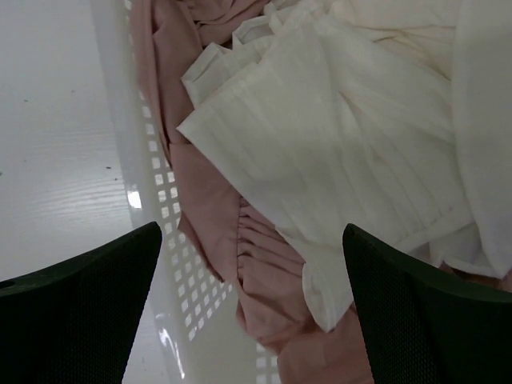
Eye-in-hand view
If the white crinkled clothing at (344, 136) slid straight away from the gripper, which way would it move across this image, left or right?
right
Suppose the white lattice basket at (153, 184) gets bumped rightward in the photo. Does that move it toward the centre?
yes
